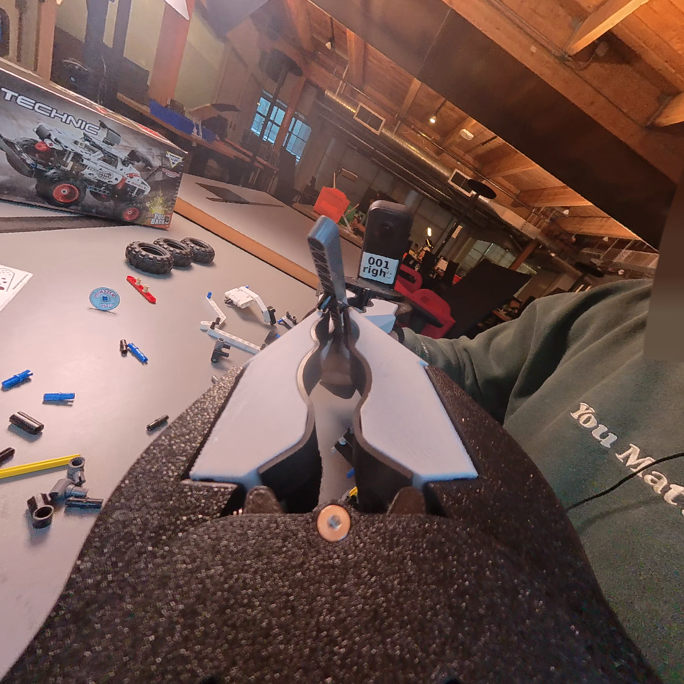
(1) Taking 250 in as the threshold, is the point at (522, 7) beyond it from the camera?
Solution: No.
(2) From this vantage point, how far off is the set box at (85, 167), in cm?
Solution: Approx. 39.8 cm.
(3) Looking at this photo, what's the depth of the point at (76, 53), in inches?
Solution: Approx. 130.7 in.
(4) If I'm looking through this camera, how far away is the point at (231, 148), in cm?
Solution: Approx. 358.8 cm.
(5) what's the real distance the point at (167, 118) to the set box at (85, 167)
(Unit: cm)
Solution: Approx. 299.5 cm.
